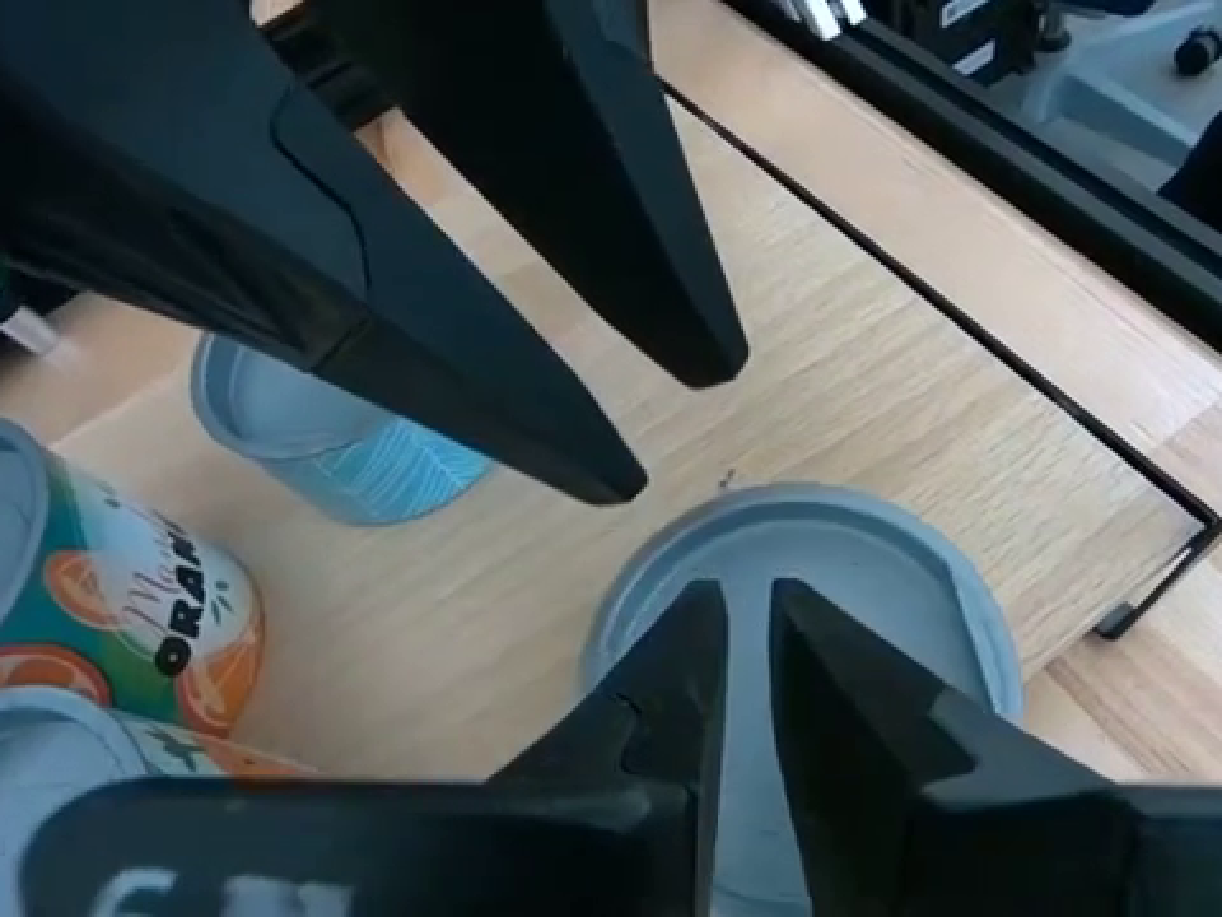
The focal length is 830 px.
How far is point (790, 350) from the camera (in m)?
0.190
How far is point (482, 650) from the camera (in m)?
0.170
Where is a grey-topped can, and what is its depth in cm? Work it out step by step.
Position in the image: (355, 457)
Edge pixels: (191, 385), (445, 504)
Size in the image = sqrt((445 - 191)^2 + (504 - 385)^2) = 280 px
Real size ≈ 5.8 cm
Distance = focal length * real size / size in the image = 830 * 5.8 / 280 = 17.2 cm
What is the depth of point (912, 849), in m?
0.059
